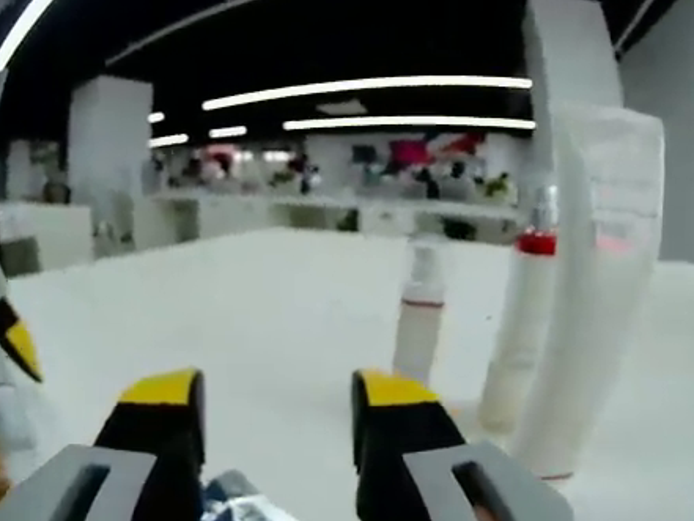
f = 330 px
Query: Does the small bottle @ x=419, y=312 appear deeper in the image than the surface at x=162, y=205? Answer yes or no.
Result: No.
